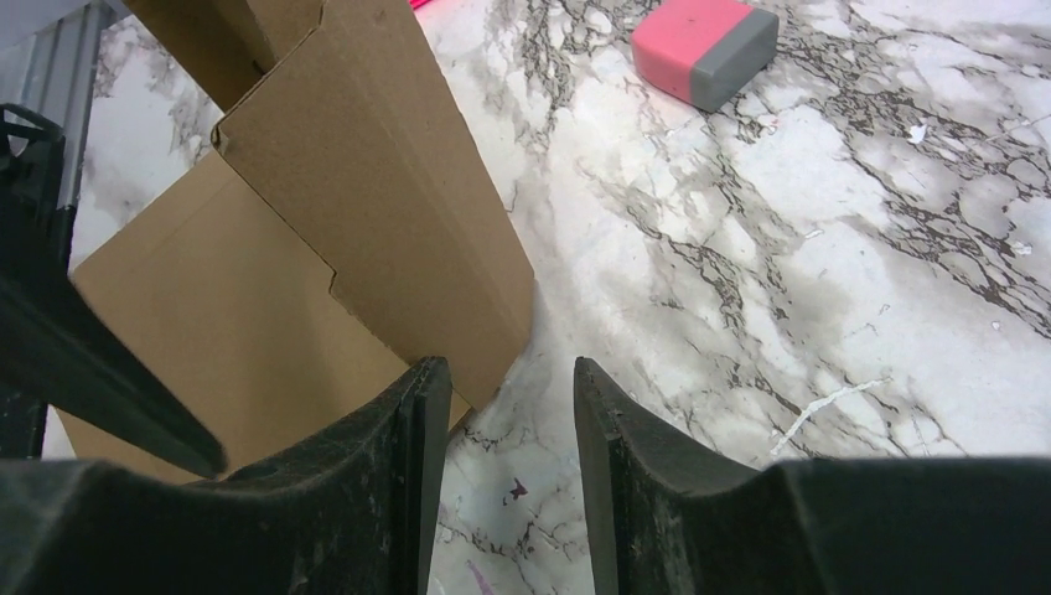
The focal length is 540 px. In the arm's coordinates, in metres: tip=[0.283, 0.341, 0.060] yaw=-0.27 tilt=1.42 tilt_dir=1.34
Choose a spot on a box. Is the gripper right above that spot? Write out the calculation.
Box: at (373, 238)
Going straight down, the gripper lands at: (548, 420)
Gap right in the picture ≈ -0.016 m
Gap up in the picture ≈ 0.011 m
Picture right, in the arm's axes = (cos(yaw), sin(yaw)) = (cos(-0.27), sin(-0.27)) = (0.964, -0.267)
Picture up, in the arm's axes = (-sin(yaw), cos(yaw)) = (0.267, 0.964)
Move = gap right * picture right + gap up * picture up = -0.016 * (0.964, -0.267) + 0.011 * (0.267, 0.964) = (-0.012, 0.015) m
Goal = tip + move = (0.283, 0.341) + (-0.012, 0.015) = (0.271, 0.356) m
Length of the move = sqrt((-0.012)^2 + 0.015^2) = 0.019 m
Lined up (within 0.02 m)? 0.019 < 0.02, so yes
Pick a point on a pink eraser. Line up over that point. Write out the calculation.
Pink eraser: at (702, 40)
Going straight down, the gripper lands at: (548, 420)
Gap right in the picture ≈ 0.076 m
Gap up in the picture ≈ 0.145 m
Picture right, in the arm's axes = (cos(yaw), sin(yaw)) = (cos(-0.27), sin(-0.27)) = (0.964, -0.267)
Picture up, in the arm's axes = (-sin(yaw), cos(yaw)) = (0.267, 0.964)
Move = gap right * picture right + gap up * picture up = 0.076 * (0.964, -0.267) + 0.145 * (0.267, 0.964) = (0.112, 0.119) m
Goal = tip + move = (0.283, 0.341) + (0.112, 0.119) = (0.395, 0.460) m
Length of the move = sqrt(0.112^2 + 0.119^2) = 0.163 m
Lined up before moving (within 0.02 m)? 0.163 >= 0.02, so no
